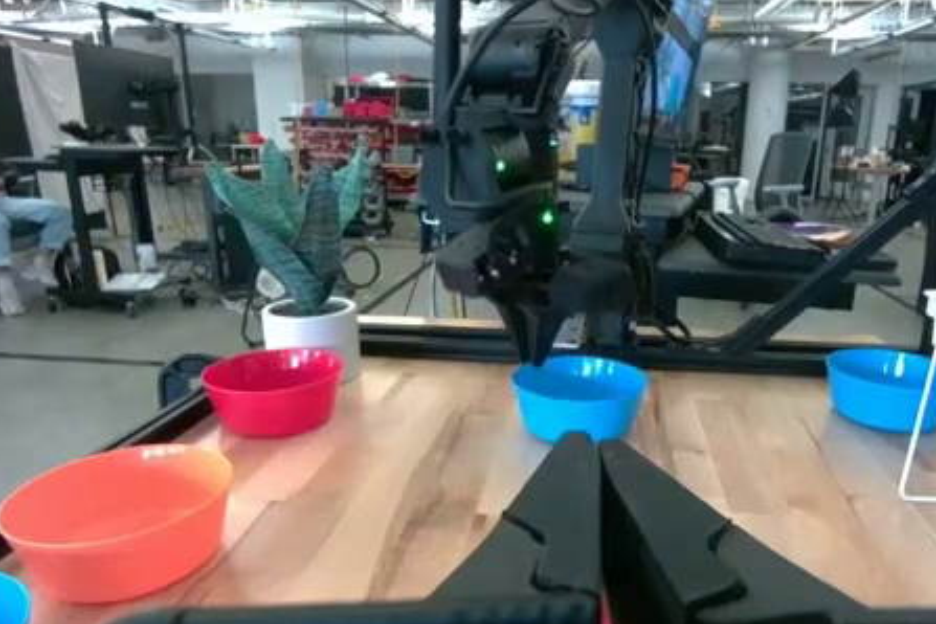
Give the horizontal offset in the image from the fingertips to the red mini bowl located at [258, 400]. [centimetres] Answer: 20.7 cm to the left
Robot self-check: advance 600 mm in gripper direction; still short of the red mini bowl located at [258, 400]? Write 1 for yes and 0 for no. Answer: 0
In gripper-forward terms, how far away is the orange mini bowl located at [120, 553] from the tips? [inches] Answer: 6.6 in
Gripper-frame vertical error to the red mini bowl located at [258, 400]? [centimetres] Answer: 13.8 cm down
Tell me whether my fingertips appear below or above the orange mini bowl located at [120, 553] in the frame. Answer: above
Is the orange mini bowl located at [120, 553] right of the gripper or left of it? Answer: left
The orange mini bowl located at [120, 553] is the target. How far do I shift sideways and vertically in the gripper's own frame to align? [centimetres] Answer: 20.9 cm to the left, 14.4 cm down
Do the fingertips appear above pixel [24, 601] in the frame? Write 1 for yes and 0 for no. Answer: 1
